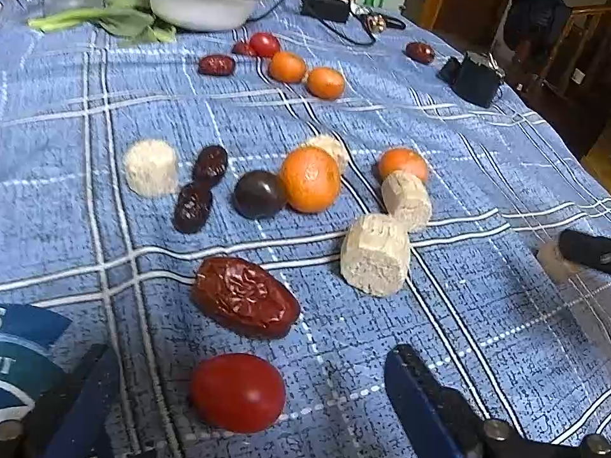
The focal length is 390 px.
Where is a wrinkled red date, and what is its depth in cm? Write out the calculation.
Pixel: (245, 297)
Opposite edges: (196, 275), (296, 321)
Size in the image = sqrt((296 - 196)**2 + (321 - 275)**2) = 110 px
True size ~ 4.4 cm
Distance = focal length * true size / size in the image = 390 * 4.4 / 110 = 15.6 cm
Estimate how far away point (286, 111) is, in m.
0.295
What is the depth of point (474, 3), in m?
3.460
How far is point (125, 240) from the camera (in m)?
0.183
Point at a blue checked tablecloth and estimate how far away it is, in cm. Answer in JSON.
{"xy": [478, 323], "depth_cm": 18.5}
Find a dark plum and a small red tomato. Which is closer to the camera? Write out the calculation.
Dark plum: pixel (259, 193), depth ~ 19.6 cm
Small red tomato: pixel (237, 393), depth ~ 12.1 cm
Compare the depths: 12.1 < 19.6
Answer: small red tomato
